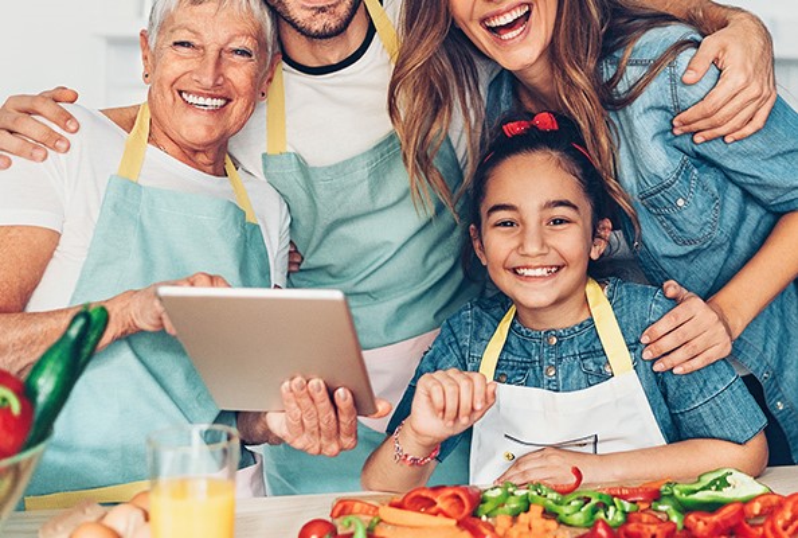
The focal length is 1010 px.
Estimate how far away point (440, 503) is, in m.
1.179
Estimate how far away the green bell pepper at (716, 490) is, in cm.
122.7
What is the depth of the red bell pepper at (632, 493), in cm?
124.9
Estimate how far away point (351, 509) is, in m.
1.194
